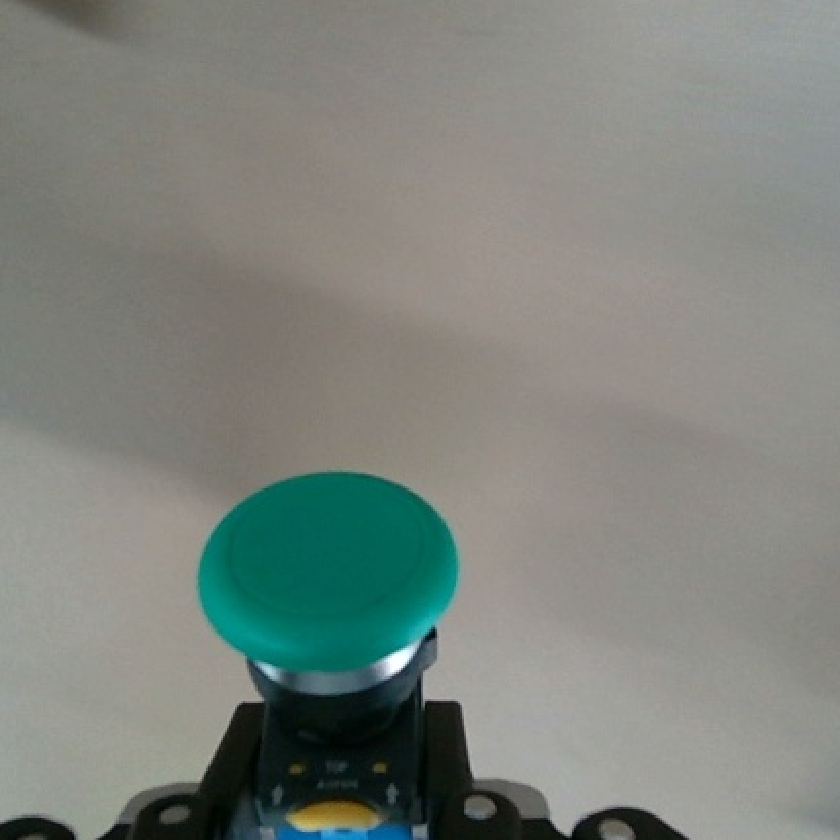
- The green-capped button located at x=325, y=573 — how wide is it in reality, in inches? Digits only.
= 1.5
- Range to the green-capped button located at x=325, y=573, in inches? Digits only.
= 4.7
